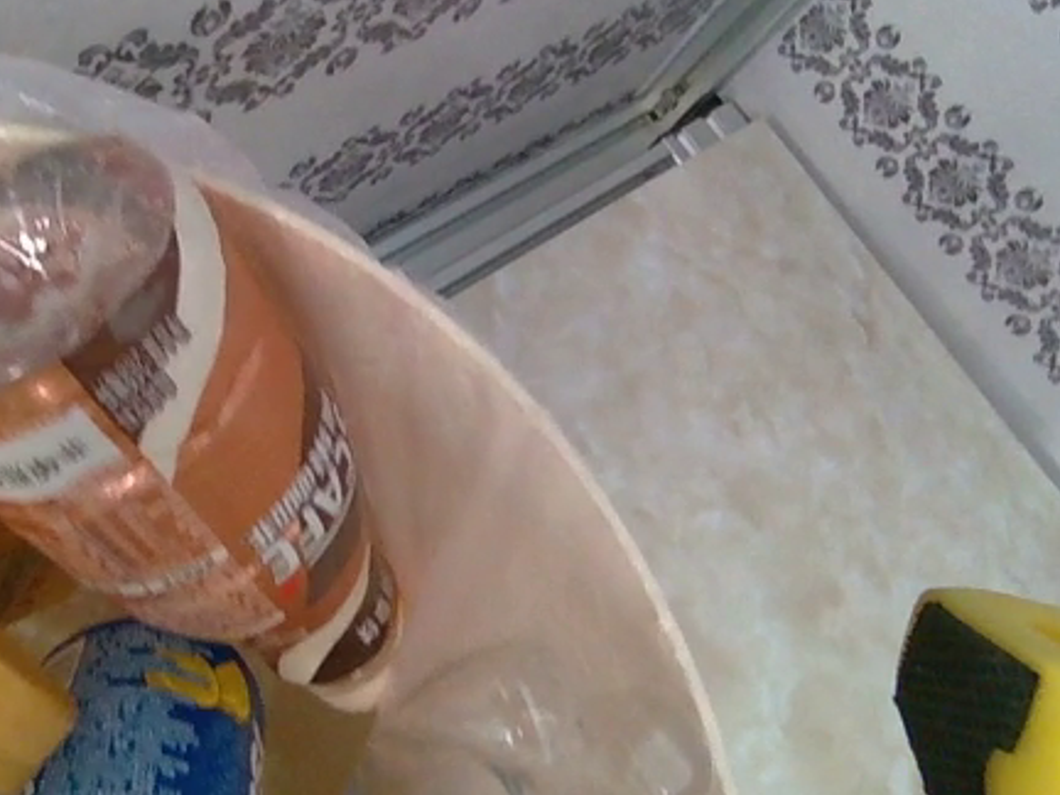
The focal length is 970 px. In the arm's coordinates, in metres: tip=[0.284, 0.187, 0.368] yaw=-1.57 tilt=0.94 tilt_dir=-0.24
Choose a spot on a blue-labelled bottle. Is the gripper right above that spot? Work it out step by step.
Blue-labelled bottle: at (150, 761)
Spot straight below the gripper: (223, 692)
Error right in the image ≈ -0.015 m
Error up in the image ≈ -0.014 m
Image right, in the arm's axes = (cos(yaw), sin(yaw)) = (cos(-1.57), sin(-1.57)) = (0.001, -1.000)
Image up, in the arm's axes = (-sin(yaw), cos(yaw)) = (1.000, 0.001)
Move = error right × image right + error up × image up = -0.015 × (0.001, -1.000) + (-0.014) × (1.000, 0.001) = (-0.014, 0.015) m
New position = tip + move = (0.284, 0.187) + (-0.014, 0.015) = (0.270, 0.202) m
Distance to move = √((-0.014)² + 0.015²) = 0.021 m
Lined up (within 0.02 m)? 0.021 ≥ 0.02, so no
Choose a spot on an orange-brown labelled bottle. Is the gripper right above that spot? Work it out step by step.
Orange-brown labelled bottle: at (141, 393)
Spot straight below the gripper: (223, 692)
Error right in the image ≈ -0.028 m
Error up in the image ≈ 0.036 m
Image right, in the arm's axes = (cos(yaw), sin(yaw)) = (cos(-1.57), sin(-1.57)) = (0.001, -1.000)
Image up, in the arm's axes = (-sin(yaw), cos(yaw)) = (1.000, 0.001)
Move = error right × image right + error up × image up = -0.028 × (0.001, -1.000) + 0.036 × (1.000, 0.001) = (0.036, 0.028) m
New position = tip + move = (0.284, 0.187) + (0.036, 0.028) = (0.320, 0.215) m
Distance to move = √(0.036² + 0.028²) = 0.046 m
Lined up (within 0.02 m)? 0.046 ≥ 0.02, so no
